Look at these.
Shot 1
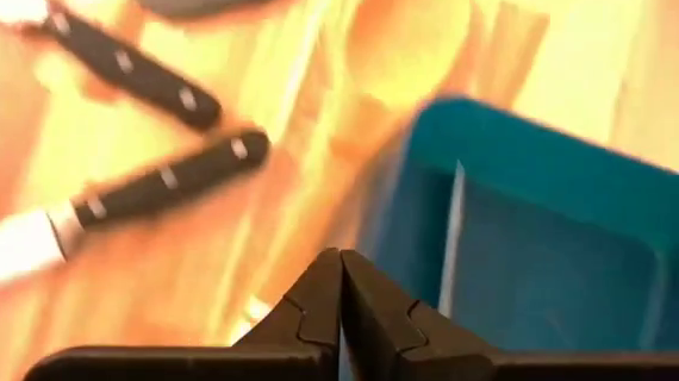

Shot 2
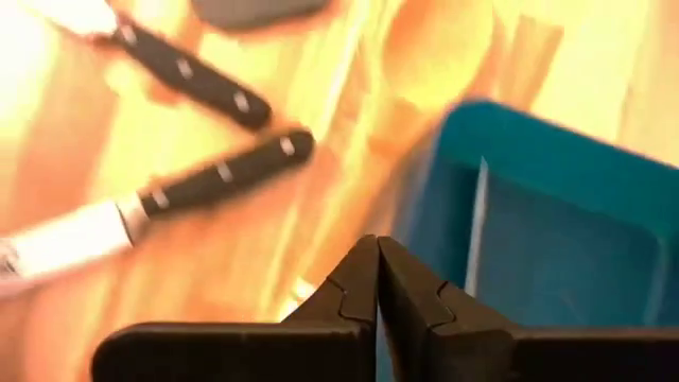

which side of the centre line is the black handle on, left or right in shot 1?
Left.
